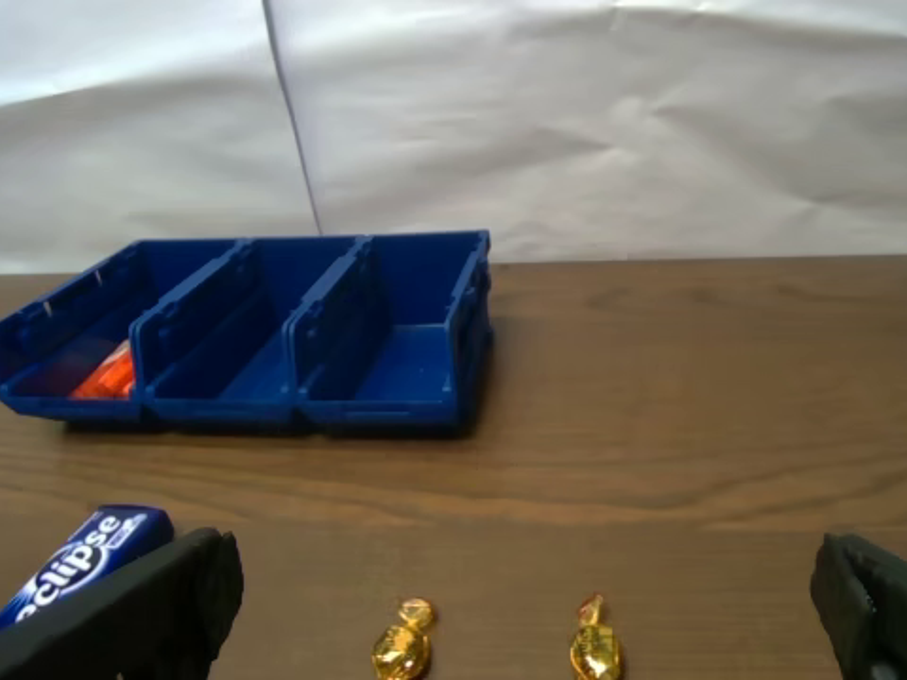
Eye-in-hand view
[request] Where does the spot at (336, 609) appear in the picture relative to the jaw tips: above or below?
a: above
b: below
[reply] b
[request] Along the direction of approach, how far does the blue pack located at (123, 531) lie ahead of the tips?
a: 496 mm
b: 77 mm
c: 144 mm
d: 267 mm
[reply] c
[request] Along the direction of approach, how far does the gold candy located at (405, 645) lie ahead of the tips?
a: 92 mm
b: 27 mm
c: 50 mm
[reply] a
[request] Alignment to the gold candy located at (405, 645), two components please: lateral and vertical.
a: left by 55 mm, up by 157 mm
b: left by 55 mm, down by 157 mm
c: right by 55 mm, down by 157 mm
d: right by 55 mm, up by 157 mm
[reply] b
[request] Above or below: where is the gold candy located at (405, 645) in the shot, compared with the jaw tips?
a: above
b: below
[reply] b
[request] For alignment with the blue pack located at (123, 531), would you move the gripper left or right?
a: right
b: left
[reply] b
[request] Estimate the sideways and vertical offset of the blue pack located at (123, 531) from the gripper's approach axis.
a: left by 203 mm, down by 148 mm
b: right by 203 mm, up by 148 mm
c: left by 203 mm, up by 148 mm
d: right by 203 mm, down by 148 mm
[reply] a
